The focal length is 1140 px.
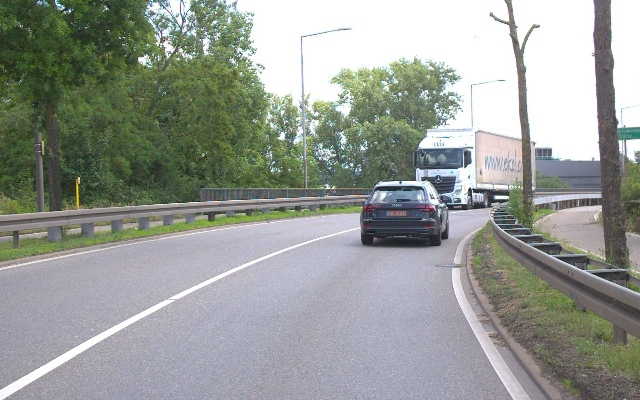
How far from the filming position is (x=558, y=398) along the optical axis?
7.98 metres

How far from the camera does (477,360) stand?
980 cm

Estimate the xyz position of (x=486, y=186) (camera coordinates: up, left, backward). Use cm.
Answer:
(46, -861, -5847)

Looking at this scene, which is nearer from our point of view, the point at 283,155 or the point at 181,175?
the point at 181,175

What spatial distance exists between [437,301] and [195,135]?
2993 cm

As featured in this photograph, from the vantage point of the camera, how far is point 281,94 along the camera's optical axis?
4744cm

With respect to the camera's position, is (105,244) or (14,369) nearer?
(14,369)

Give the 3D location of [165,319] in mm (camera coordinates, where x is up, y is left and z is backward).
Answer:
(-1312, 1633, -12233)

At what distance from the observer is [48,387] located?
826 centimetres

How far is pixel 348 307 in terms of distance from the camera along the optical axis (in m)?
13.8

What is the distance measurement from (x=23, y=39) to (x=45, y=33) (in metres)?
0.48

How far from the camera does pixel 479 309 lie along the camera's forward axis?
13.6 metres

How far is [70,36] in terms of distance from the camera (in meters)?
23.5

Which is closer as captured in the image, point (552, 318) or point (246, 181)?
point (552, 318)

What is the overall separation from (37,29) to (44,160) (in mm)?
14368

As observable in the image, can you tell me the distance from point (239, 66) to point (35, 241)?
2459cm

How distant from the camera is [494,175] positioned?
59.6 metres

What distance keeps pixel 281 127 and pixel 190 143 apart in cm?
1191

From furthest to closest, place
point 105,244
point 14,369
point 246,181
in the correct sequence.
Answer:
point 246,181 > point 105,244 > point 14,369

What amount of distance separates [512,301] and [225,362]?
4.70m

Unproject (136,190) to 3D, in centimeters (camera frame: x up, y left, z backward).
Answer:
(18, 634, -3988)

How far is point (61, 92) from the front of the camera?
2501 cm

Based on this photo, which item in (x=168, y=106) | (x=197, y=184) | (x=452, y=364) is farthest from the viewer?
(x=197, y=184)
